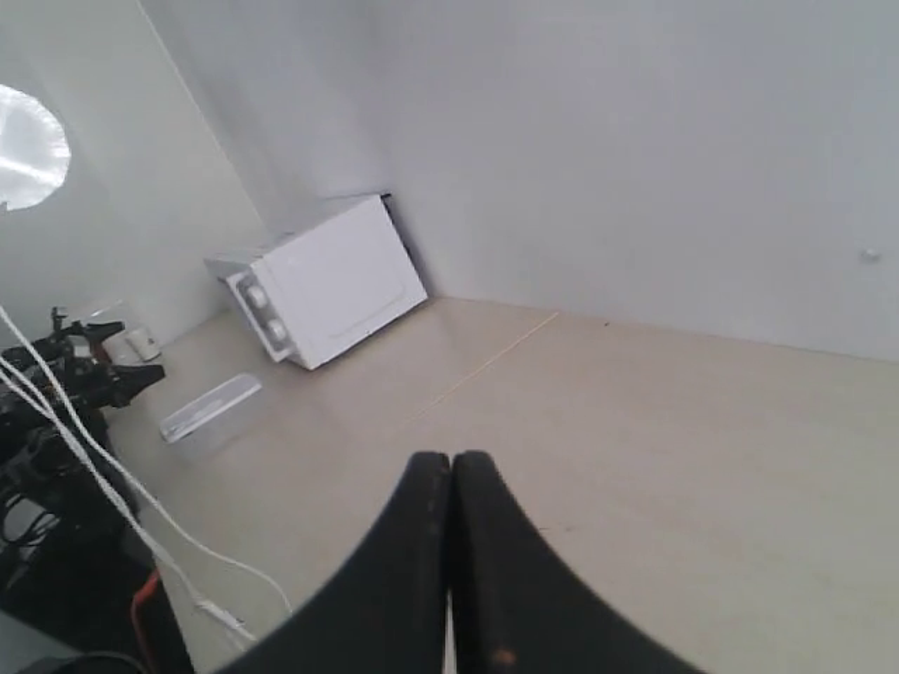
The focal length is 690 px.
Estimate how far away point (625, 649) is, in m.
0.06
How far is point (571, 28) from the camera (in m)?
0.79
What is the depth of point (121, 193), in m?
2.03
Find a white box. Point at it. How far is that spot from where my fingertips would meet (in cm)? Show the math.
Where the fingertips would meet: pixel (444, 494), depth ≈ 12.0 cm
White box: pixel (313, 291), depth ≈ 133.4 cm
Forward = object depth - fingertip depth = 133.4 - 12.0 = 121.4 cm
Right of the fingertips ≈ -25.6 cm
Down from the fingertips ≈ -6.8 cm
Total distance = sqrt(forward^2 + right^2 + down^2) = sqrt(121.4^2 + (-25.6)^2 + (-6.8)^2) = 124.3 cm
